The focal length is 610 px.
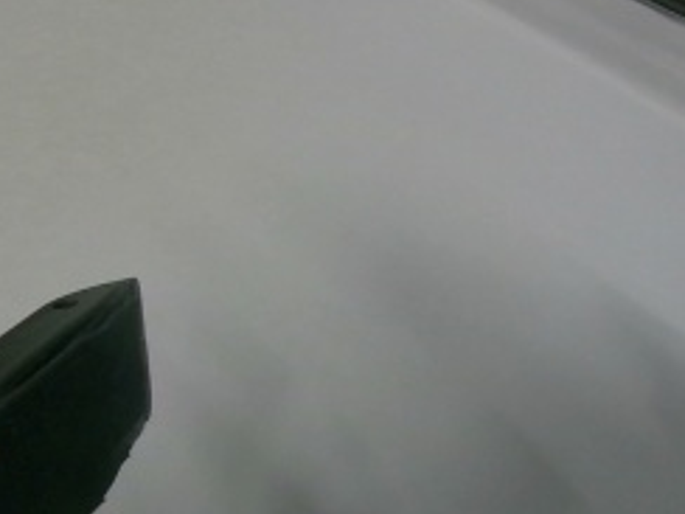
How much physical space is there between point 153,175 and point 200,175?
0.014 m

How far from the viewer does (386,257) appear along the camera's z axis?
15.5 cm

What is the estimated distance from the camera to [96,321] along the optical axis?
0.260 ft

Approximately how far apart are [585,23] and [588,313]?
108 millimetres

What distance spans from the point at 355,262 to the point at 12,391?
0.100m

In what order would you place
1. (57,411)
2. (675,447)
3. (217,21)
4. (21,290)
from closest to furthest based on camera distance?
1. (57,411)
2. (675,447)
3. (21,290)
4. (217,21)

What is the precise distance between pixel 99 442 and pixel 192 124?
125 mm

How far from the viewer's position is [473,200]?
0.534 feet

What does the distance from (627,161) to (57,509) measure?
0.518ft

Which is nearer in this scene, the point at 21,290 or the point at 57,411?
the point at 57,411

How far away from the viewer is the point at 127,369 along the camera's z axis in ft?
0.280

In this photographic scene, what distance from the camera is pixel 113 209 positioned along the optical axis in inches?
6.69

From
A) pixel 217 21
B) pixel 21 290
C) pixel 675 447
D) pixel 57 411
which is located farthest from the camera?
pixel 217 21

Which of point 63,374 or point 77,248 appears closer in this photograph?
point 63,374

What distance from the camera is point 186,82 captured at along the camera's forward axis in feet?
0.639

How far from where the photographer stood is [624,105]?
17.8 cm

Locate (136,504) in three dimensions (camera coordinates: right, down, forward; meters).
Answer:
(-0.043, 0.051, 0.128)

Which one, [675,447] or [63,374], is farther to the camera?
[675,447]

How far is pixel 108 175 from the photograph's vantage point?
176 mm

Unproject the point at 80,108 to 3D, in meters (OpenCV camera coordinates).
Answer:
(-0.080, -0.045, 0.192)

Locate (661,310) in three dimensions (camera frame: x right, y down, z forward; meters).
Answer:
(0.077, 0.013, 0.142)

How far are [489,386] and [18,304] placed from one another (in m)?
0.117

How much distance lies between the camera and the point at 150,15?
214mm
